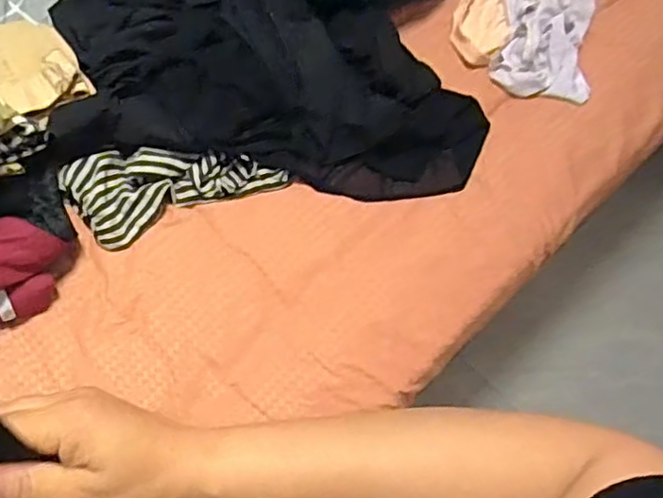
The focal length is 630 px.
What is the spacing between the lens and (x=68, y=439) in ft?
0.947

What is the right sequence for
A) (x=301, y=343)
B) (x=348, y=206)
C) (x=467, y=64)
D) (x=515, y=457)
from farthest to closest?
(x=467, y=64) → (x=348, y=206) → (x=301, y=343) → (x=515, y=457)

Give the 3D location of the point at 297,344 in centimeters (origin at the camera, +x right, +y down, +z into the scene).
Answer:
(-5.0, 13.5, 88.7)

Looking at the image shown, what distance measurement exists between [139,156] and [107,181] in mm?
61

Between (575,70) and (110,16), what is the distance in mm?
751

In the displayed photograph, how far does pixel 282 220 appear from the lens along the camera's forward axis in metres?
0.952

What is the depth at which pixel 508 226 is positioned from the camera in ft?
3.264

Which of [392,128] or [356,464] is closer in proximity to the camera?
[356,464]

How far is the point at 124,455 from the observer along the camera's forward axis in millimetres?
298

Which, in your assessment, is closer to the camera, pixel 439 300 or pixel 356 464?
pixel 356 464

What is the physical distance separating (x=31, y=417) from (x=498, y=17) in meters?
1.037

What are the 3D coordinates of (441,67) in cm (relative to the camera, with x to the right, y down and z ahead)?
(17.9, -30.4, 112.6)

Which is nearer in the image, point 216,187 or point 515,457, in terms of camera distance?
point 515,457

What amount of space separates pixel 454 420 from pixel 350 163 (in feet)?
2.222

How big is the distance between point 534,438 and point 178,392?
582mm

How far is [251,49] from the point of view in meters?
0.939

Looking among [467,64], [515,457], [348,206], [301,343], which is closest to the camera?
[515,457]

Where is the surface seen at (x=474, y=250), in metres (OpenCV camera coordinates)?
(0.207, 0.005, 0.984)

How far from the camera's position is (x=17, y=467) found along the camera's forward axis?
0.947ft

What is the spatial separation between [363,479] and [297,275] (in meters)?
0.609

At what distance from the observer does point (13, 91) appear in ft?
2.862

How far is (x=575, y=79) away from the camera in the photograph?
1.110 metres

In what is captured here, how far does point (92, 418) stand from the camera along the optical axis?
0.985 ft
